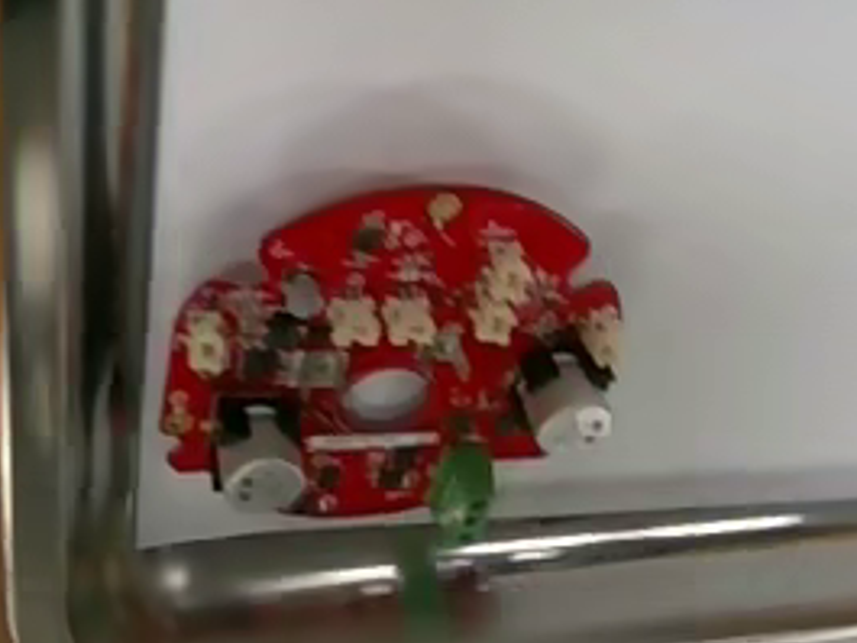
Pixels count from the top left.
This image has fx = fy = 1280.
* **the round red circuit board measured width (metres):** 0.09
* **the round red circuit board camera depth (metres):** 0.25
